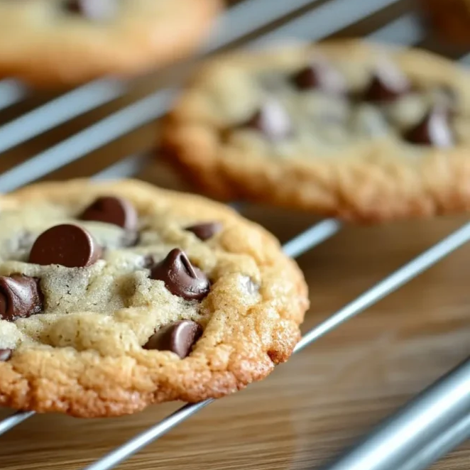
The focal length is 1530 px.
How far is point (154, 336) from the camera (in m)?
0.25
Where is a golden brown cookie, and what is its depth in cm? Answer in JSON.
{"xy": [91, 299], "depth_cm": 26.2}
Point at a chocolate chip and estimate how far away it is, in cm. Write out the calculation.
Pixel: (65, 247)
Edges: (31, 248), (100, 247)
Span in the image = sqrt((100 - 31)^2 + (248 - 247)^2) = 69 px
Actual span ≈ 1.2 cm
Distance = focal length * actual span / span in the image = 1530 * 1.2 / 69 = 26.6 cm
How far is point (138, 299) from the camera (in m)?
0.26
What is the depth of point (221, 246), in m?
0.28
